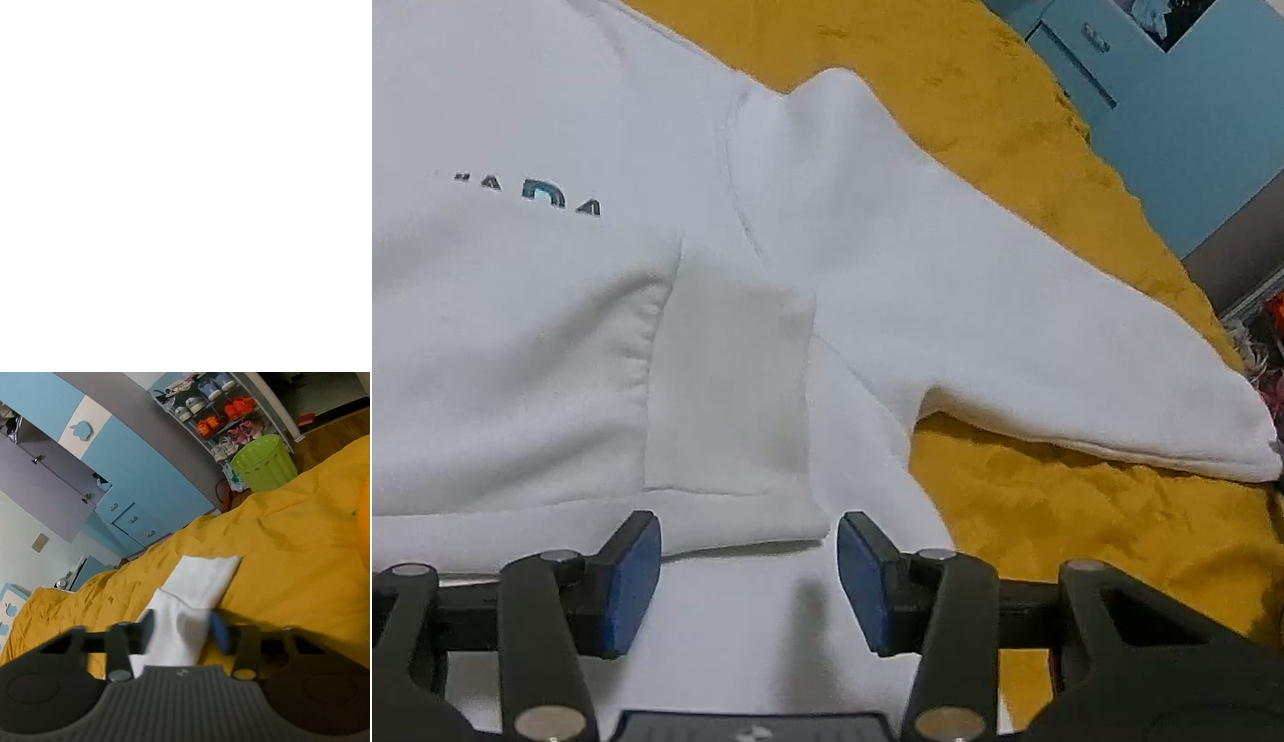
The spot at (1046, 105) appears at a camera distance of 0.60 meters.
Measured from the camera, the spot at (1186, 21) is 1.45 meters away.
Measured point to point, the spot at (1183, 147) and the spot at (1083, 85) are 0.38 meters apart.
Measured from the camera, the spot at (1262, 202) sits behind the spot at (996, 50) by 0.64 meters.
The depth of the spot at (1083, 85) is 1.63 meters.
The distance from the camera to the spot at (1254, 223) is 1.35 meters.
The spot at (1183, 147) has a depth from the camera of 1.38 meters.
